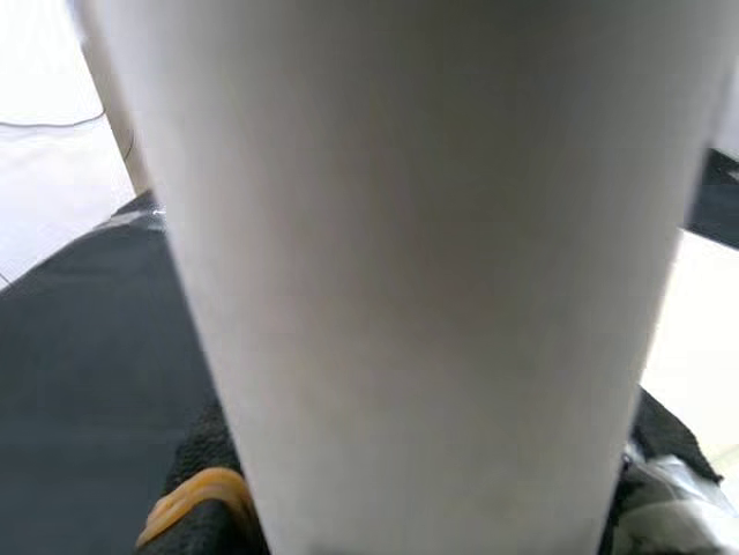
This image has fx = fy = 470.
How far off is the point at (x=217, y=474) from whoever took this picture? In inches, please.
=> about 2.6in
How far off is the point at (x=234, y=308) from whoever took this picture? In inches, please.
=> about 2.2in
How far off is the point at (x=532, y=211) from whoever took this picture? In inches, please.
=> about 1.9in
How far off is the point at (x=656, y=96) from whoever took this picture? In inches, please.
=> about 1.8in
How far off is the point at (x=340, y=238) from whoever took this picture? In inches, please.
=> about 1.9in
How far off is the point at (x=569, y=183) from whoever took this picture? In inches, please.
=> about 1.8in
